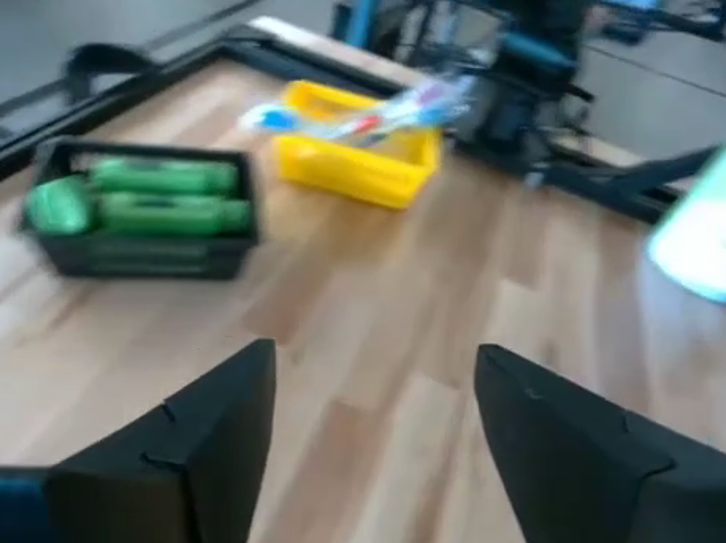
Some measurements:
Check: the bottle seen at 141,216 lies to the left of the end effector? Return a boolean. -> True
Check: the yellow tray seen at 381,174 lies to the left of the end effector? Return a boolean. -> False
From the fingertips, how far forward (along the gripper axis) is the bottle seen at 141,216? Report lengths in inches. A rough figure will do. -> Around 10 inches.
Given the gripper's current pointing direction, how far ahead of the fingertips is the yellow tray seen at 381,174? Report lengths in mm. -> Around 379 millimeters.
